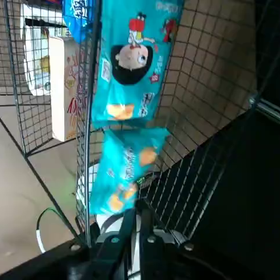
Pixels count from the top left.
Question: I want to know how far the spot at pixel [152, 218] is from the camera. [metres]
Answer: 0.133 metres.

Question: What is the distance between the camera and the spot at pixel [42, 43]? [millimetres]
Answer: 409 millimetres.

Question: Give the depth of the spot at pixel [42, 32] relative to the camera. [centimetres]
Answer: 39.9 centimetres.

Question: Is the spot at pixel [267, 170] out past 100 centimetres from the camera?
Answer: No.

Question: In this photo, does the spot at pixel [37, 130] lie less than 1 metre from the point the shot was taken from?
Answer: Yes.

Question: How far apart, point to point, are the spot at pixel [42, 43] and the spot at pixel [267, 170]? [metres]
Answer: 0.727 metres.

